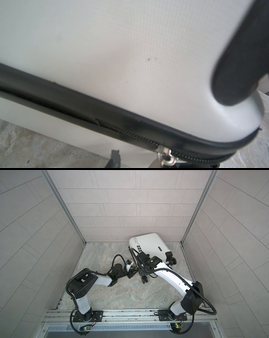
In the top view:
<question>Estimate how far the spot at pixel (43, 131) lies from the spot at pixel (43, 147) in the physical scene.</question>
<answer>Roughly 26 millimeters.</answer>
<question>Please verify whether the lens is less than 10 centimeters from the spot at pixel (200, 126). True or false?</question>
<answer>True</answer>
